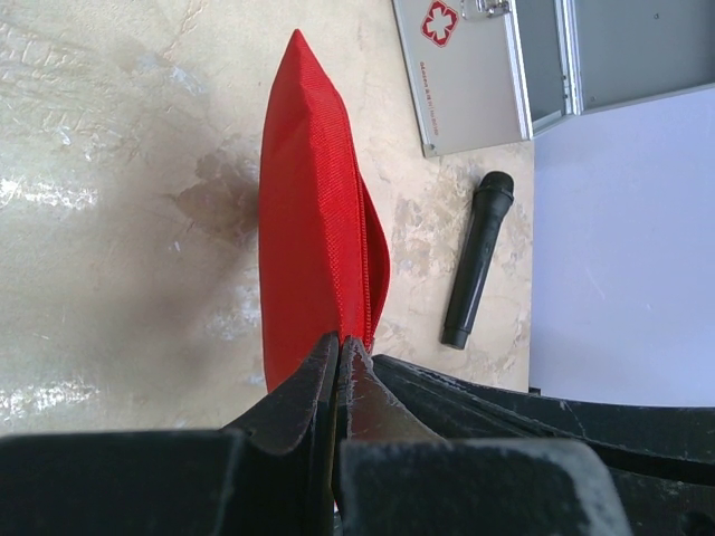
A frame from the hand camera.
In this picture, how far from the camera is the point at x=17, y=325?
21.6 cm

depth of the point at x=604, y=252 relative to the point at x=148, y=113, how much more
43.1 cm

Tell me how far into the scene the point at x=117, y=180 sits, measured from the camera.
24.9 cm

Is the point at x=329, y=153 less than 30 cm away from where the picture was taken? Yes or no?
yes

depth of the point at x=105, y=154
24.4 cm

